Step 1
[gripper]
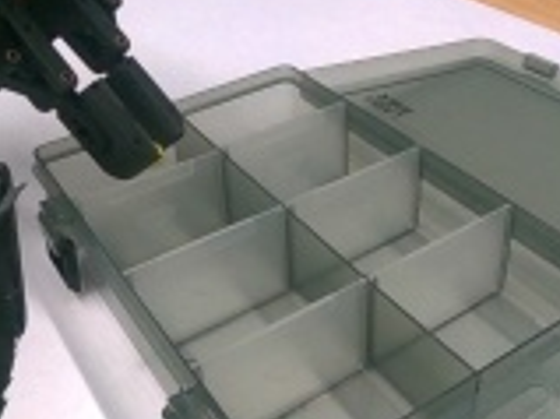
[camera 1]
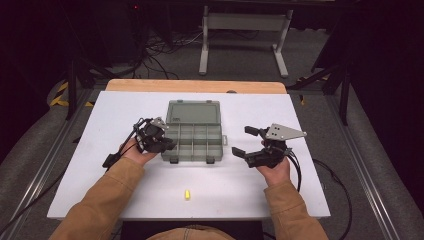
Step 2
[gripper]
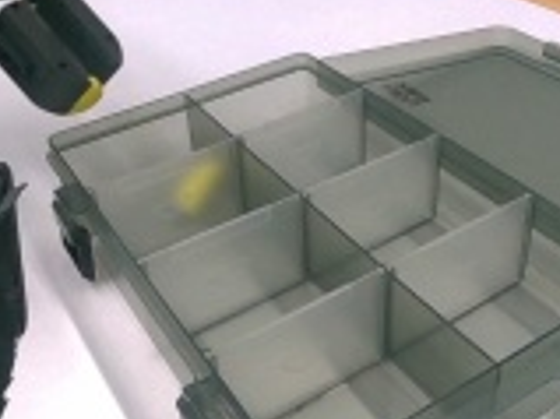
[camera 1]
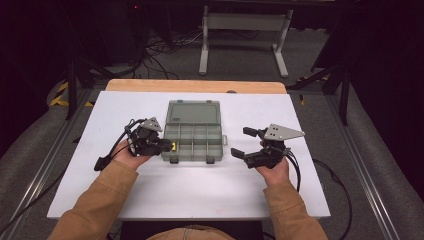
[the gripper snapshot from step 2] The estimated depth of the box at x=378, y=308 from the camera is twenty-five centimetres.
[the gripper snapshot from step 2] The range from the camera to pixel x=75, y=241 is twenty-nine centimetres.
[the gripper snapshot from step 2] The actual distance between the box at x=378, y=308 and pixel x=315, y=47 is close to twenty-five centimetres.
